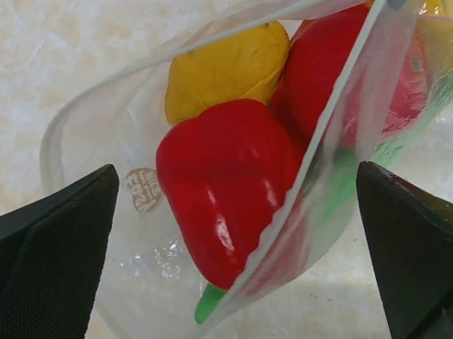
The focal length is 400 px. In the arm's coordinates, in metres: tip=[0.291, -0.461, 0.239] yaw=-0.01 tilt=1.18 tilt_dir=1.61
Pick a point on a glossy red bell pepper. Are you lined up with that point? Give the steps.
Glossy red bell pepper: pixel (228, 155)
Going straight down, the gripper lands at: (246, 182)
Offset right in the image ≈ -0.008 m
Offset up in the image ≈ 0.012 m
Image right, in the arm's axes = (cos(yaw), sin(yaw)) = (cos(-0.01), sin(-0.01)) = (1.000, -0.010)
Image up, in the arm's axes = (-sin(yaw), cos(yaw)) = (0.010, 1.000)
Move = offset right · image right + offset up · image up = -0.008 · (1.000, -0.010) + 0.012 · (0.010, 1.000) = (-0.008, 0.012) m
New position = tip + move = (0.291, -0.461) + (-0.008, 0.012) = (0.283, -0.449) m
Distance to move = √((-0.008)² + 0.012²) = 0.014 m
Lined up (within 0.02 m)? 0.014 < 0.02, so yes
